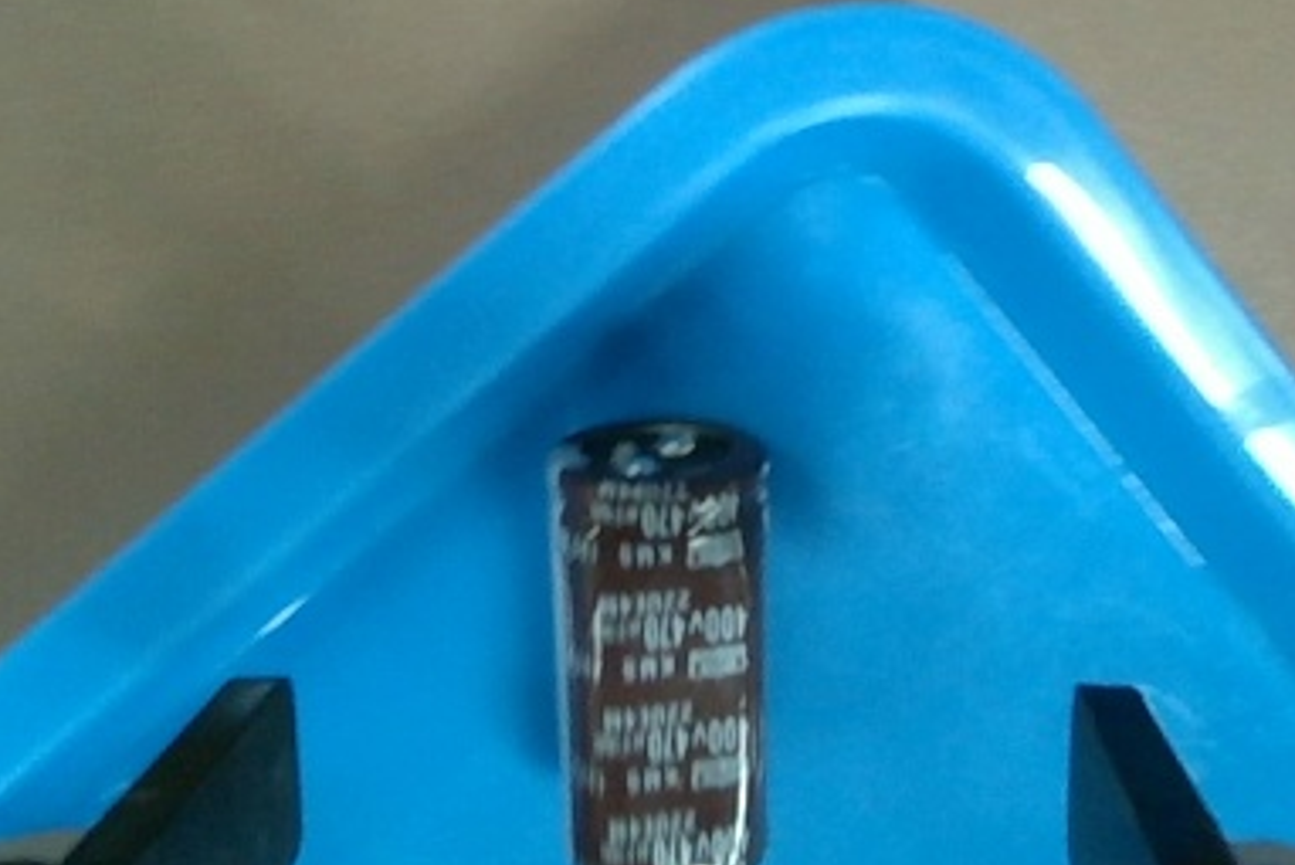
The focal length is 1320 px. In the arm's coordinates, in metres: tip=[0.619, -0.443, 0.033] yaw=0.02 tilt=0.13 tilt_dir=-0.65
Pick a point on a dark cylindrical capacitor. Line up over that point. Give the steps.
Dark cylindrical capacitor: at (666, 656)
Where the gripper would land: (682, 725)
Error right in the picture ≈ -0.002 m
Error up in the picture ≈ 0.010 m
Picture right, in the arm's axes = (cos(yaw), sin(yaw)) = (cos(0.02), sin(0.02)) = (1.000, 0.020)
Picture up, in the arm's axes = (-sin(yaw), cos(yaw)) = (-0.020, 1.000)
Move = error right × picture right + error up × picture up = -0.002 × (1.000, 0.020) + 0.010 × (-0.020, 1.000) = (-0.002, 0.010) m
Target = tip + move = (0.619, -0.443) + (-0.002, 0.010) = (0.617, -0.433) m
Distance to move = √((-0.002)² + 0.010²) = 0.010 m
Lined up before the move (within 0.02 m)? 0.010 < 0.02, so yes
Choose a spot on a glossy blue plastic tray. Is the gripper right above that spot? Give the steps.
Glossy blue plastic tray: at (1266, 446)
Where the gripper would land: (682, 725)
Error right in the picture ≈ 0.077 m
Error up in the picture ≈ 0.035 m
Picture right, in the arm's axes = (cos(yaw), sin(yaw)) = (cos(0.02), sin(0.02)) = (1.000, 0.020)
Picture up, in the arm's axes = (-sin(yaw), cos(yaw)) = (-0.020, 1.000)
Move = error right × picture right + error up × picture up = 0.077 × (1.000, 0.020) + 0.035 × (-0.020, 1.000) = (0.076, 0.037) m
Target = tip + move = (0.619, -0.443) + (0.076, 0.037) = (0.695, -0.406) m
Distance to move = √(0.076² + 0.037²) = 0.085 m
Lined up (within 0.02 m)? 0.085 ≥ 0.02, so no
